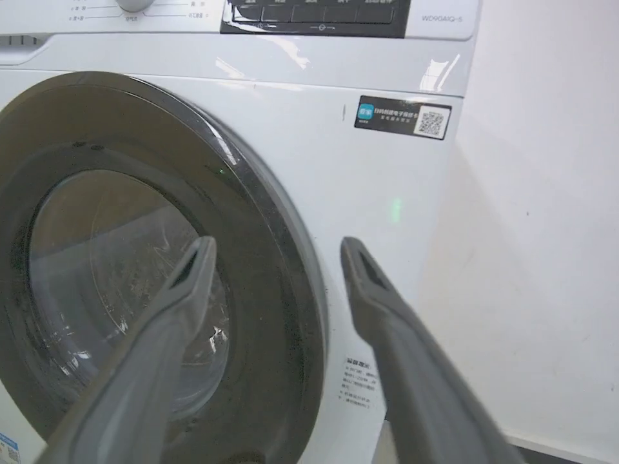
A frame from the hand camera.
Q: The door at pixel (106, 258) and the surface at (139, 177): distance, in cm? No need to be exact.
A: Going straight from the door at pixel (106, 258) to the surface at (139, 177) covers 17 centimeters.
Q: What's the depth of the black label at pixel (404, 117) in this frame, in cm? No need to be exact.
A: From the lens, the black label at pixel (404, 117) is about 24 centimeters away.
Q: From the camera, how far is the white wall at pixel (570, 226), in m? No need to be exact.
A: The distance between the lens and the white wall at pixel (570, 226) is 0.70 meters.
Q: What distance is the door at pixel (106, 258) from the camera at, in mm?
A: Looking through the camera, the door at pixel (106, 258) is about 393 millimeters away.
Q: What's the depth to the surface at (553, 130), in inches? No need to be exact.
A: The range from the camera to the surface at (553, 130) is 26 inches.
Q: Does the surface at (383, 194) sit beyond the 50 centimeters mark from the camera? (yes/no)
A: No.
